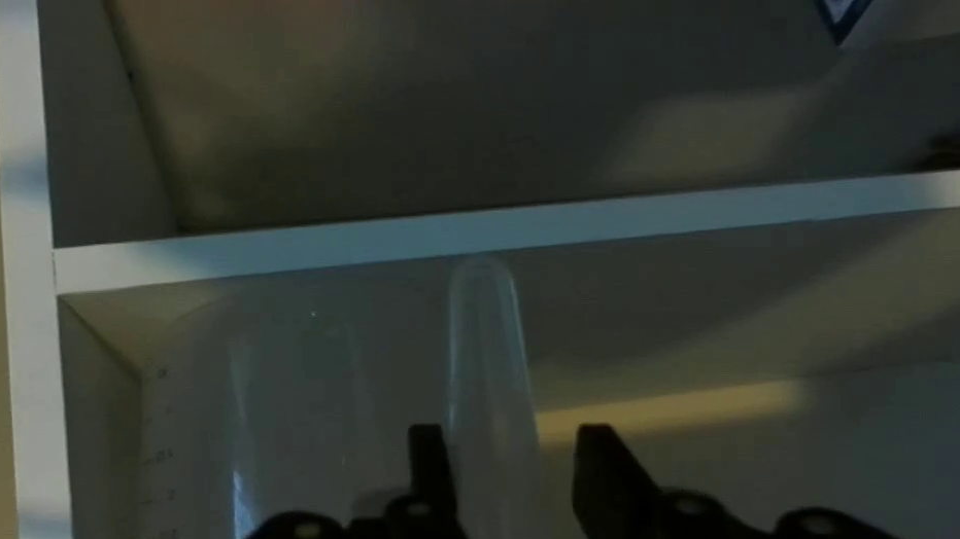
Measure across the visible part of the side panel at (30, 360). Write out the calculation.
Physical size ≈ 1.3 cm
Endpoints: (9, 362), (60, 359)
Apparent size = √((60 - 9)² + (362 - 359)²) = 51 px
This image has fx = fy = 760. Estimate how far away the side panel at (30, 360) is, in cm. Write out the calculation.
Distance = focal length · physical size / apparent size = 760 · 1.3 / 51 = 19.4 cm
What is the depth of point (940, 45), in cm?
49.2
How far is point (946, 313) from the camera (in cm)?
44.1
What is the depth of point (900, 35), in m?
0.258
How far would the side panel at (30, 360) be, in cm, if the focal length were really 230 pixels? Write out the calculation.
Distance = focal length · physical size / apparent size = 230 · 1.3 / 51 = 5.9 cm
